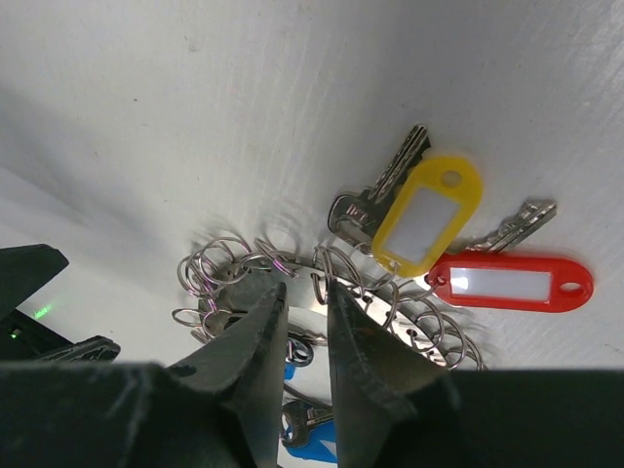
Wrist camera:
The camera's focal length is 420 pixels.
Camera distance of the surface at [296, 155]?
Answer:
14.2cm
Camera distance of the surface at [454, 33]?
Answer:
10.1cm
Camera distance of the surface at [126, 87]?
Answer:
15.5cm
